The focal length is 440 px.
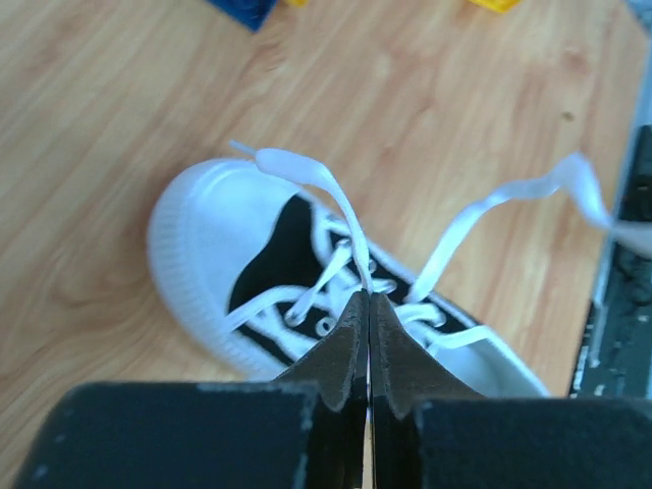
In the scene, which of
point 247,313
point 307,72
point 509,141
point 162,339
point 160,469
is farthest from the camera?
point 509,141

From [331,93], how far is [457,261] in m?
0.154

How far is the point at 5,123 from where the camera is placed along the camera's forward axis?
0.708ft

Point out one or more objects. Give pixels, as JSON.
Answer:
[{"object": "lace", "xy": [295, 166]}]

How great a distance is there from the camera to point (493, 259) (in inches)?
13.81

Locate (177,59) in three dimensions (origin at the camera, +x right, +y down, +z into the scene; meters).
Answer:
(-0.082, -0.103, 0.255)

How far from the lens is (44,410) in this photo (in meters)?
0.208

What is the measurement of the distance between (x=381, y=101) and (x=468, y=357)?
0.188 meters

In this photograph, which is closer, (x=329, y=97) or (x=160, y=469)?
(x=160, y=469)

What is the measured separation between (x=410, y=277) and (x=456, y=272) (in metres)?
0.114

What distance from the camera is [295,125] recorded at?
284 mm

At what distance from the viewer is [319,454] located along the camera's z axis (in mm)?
36

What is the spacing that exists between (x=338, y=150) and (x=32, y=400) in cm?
21.1

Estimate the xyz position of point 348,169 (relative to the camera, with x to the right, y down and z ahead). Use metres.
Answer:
(0.016, -0.050, 0.297)

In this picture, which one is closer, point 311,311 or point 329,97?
point 311,311

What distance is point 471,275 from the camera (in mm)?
337

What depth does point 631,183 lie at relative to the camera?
462 millimetres

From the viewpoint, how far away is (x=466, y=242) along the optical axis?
33.9 centimetres
